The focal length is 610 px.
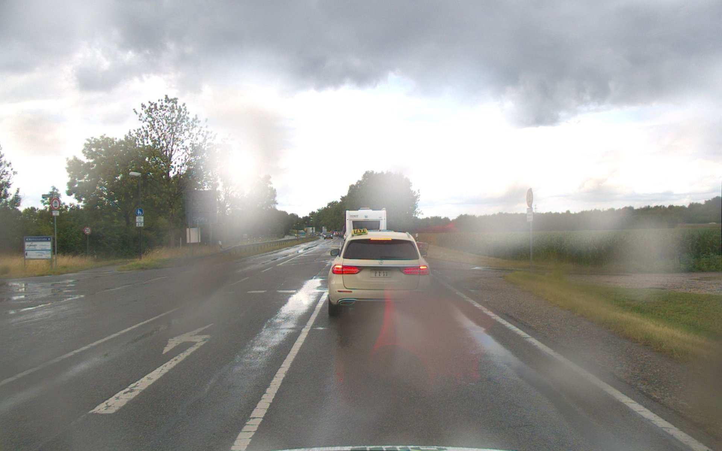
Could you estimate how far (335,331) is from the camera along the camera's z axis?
912cm

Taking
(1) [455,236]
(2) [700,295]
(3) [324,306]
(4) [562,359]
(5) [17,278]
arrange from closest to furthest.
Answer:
1. (4) [562,359]
2. (3) [324,306]
3. (2) [700,295]
4. (5) [17,278]
5. (1) [455,236]

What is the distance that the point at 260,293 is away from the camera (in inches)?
577

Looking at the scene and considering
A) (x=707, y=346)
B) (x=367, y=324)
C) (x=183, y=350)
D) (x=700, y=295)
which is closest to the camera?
(x=183, y=350)

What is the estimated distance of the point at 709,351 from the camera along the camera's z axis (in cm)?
767

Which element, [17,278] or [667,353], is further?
[17,278]

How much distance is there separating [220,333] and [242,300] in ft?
14.0

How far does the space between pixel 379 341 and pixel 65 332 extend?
5.12 m

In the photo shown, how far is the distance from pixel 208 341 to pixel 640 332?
6467 mm

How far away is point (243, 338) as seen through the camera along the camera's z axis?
8325 mm

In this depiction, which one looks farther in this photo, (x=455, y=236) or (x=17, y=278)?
(x=455, y=236)

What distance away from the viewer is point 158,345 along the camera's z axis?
7.85 meters

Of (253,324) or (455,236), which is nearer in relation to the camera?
(253,324)

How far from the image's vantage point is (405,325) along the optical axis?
378 inches

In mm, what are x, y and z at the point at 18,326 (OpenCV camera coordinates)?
(-6014, 1728, 10496)

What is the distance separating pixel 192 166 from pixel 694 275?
39871 mm

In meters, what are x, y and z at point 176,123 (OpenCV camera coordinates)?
(-14.75, -7.25, 47.11)

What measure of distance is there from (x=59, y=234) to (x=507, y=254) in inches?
1667

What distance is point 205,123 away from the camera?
4768cm

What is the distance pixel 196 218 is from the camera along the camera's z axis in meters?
51.7

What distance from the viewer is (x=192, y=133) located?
48498 mm

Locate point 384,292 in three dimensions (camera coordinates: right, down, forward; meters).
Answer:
(0.28, 1.09, 9.81)

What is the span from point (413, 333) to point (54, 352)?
4.94m
